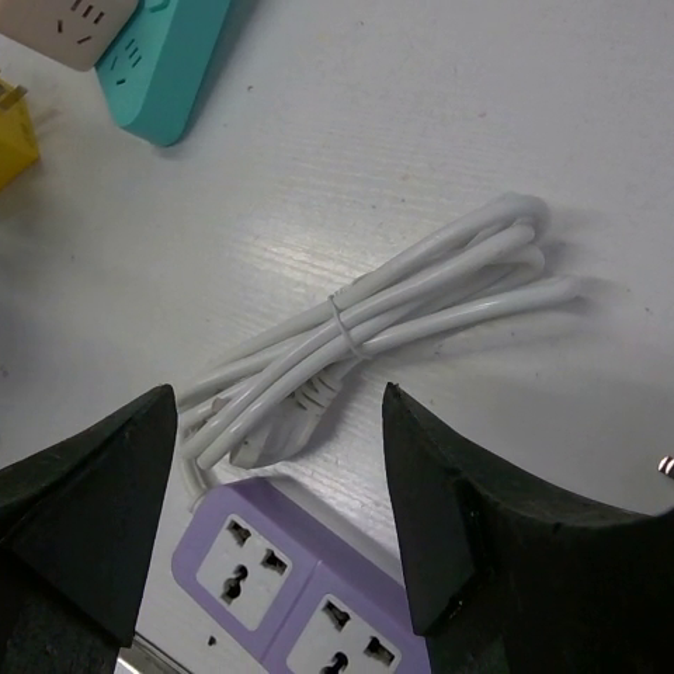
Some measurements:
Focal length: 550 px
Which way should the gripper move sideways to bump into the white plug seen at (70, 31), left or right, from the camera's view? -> left
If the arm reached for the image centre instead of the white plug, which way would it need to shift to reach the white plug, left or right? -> left
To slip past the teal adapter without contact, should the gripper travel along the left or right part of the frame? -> right
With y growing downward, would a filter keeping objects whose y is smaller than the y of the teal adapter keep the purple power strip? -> no
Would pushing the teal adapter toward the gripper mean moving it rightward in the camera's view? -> yes
